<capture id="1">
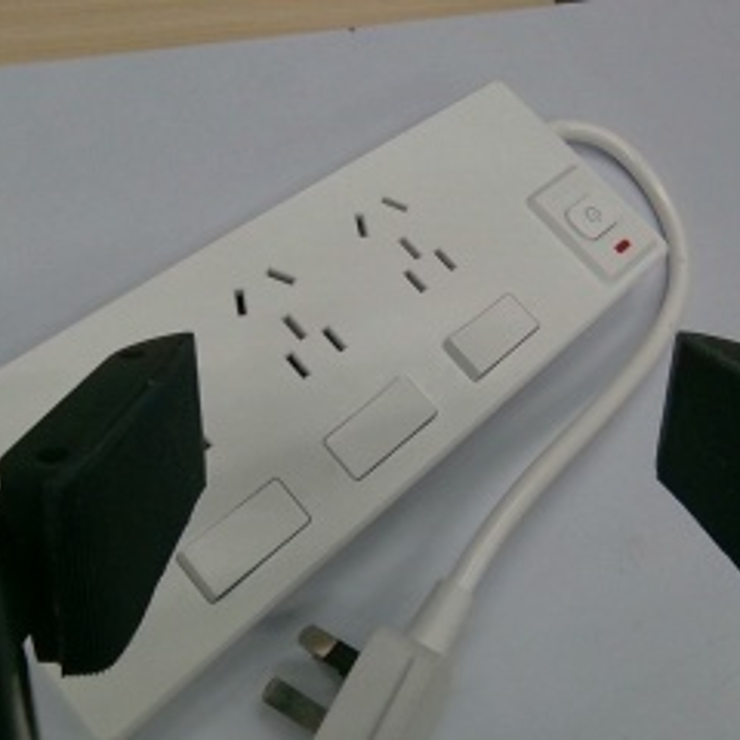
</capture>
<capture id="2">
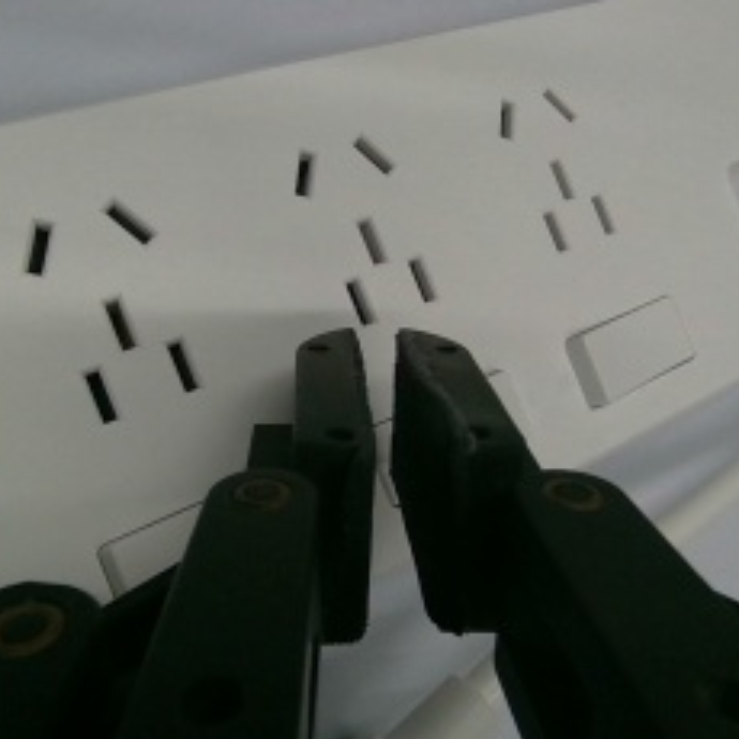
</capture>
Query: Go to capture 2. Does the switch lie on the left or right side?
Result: Right.
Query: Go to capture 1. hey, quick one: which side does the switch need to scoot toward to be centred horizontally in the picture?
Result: Right.
